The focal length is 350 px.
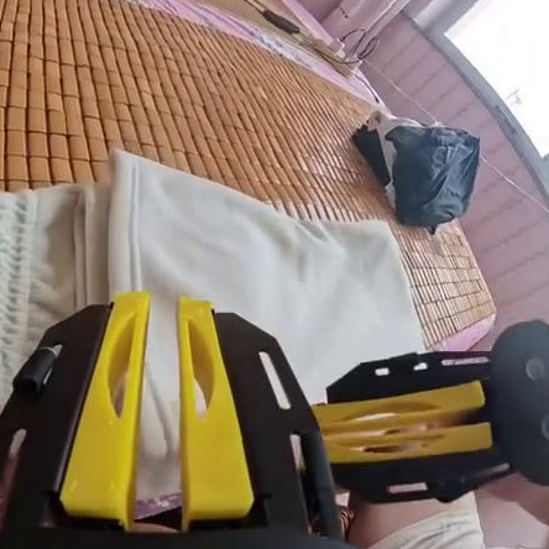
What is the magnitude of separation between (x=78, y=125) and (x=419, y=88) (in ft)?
6.372

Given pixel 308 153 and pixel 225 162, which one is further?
pixel 308 153

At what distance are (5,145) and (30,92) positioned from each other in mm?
100

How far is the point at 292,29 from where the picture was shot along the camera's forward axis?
1.099 m

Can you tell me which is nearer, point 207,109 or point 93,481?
point 93,481

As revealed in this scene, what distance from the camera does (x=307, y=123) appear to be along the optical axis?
738mm

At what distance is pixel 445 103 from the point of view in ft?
5.493

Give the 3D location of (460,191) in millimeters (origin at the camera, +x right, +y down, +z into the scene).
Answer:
(504, -216, 877)

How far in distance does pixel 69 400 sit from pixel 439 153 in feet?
2.781

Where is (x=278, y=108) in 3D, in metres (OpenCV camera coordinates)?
(0.024, -0.339, 0.686)

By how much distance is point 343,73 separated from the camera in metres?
1.200

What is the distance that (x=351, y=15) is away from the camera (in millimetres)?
1698

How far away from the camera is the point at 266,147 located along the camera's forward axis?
57.6cm

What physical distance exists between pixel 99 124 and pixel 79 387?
392mm

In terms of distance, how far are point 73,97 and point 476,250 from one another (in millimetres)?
1813

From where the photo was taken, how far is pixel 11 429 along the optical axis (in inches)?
2.21

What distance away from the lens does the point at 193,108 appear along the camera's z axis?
500 mm

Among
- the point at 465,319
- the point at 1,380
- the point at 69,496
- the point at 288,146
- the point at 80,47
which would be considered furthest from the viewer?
the point at 465,319

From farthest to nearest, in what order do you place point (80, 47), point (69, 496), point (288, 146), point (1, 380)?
point (288, 146), point (80, 47), point (1, 380), point (69, 496)

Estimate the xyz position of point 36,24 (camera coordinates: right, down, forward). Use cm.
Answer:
(-33.1, -40.5, 37.1)

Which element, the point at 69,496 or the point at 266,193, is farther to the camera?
the point at 266,193

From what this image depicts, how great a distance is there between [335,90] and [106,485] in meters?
1.154

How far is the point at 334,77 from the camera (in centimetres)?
110.0
